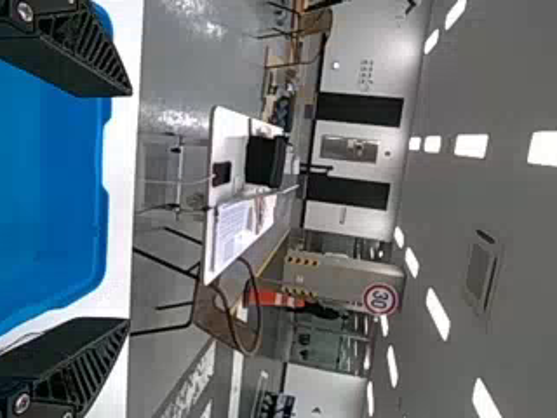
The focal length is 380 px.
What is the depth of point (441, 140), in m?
6.618
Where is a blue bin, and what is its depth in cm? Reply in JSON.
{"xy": [30, 192], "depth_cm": 43.4}
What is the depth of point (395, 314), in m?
8.439
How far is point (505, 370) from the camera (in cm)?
327.7
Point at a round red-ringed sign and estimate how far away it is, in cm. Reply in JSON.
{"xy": [382, 295], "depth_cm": 492.2}
